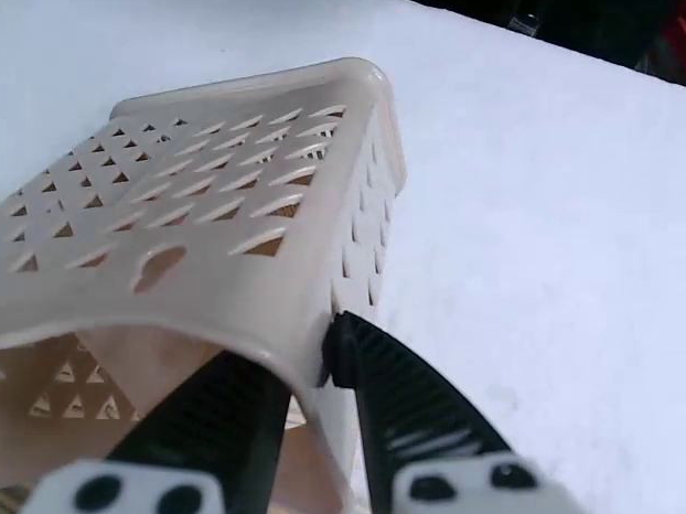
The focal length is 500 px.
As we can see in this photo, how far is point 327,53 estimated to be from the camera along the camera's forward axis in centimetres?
33.8

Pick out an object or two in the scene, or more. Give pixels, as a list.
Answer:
- basket [211,183]

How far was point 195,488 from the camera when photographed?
74mm

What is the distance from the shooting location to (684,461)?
0.27 metres

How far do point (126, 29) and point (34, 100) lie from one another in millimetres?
81

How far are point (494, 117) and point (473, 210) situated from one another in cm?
6.9

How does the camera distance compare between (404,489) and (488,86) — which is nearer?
(404,489)

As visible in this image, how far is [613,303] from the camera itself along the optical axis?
0.29 metres

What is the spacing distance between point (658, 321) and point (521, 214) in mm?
98

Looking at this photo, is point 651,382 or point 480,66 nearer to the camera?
point 651,382

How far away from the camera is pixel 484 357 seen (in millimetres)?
281

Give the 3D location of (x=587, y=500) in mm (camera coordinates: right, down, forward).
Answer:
(126, 126, 263)

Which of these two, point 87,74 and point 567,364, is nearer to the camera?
point 567,364

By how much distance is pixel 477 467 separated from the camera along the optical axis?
0.262ft

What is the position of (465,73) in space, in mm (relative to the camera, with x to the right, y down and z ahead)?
(83, -123, 338)

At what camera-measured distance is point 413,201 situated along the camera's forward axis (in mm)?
306

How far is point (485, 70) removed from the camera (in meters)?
0.34
